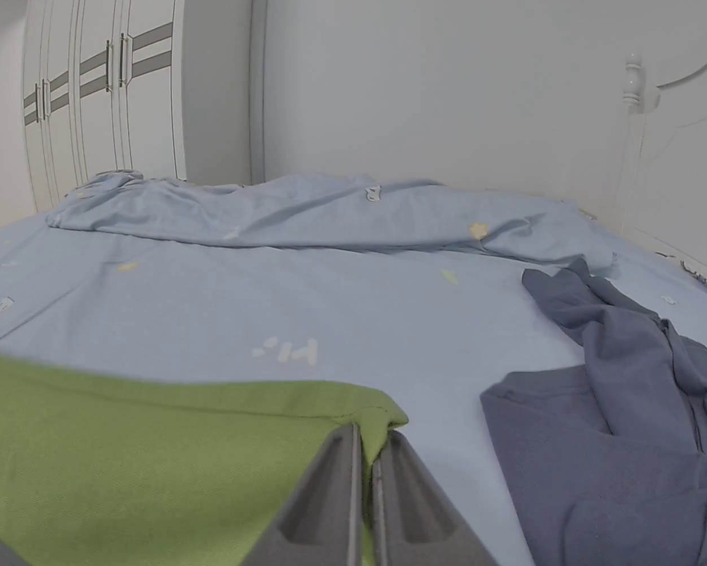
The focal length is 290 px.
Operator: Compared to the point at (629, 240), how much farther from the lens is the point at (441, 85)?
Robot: Just about 50.3 cm.
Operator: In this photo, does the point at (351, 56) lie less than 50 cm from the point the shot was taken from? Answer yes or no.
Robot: no
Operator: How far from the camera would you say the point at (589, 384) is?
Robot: It's about 17.0 cm away.
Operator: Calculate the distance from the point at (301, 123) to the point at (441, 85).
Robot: roughly 68.0 cm
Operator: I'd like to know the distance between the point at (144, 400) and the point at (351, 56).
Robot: Approximately 149.3 cm.
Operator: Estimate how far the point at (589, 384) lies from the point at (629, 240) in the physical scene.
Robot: Somewhere around 76.7 cm.
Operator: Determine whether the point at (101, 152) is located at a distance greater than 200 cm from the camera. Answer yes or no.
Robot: no
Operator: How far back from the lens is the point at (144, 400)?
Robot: Depth: 16.3 cm.
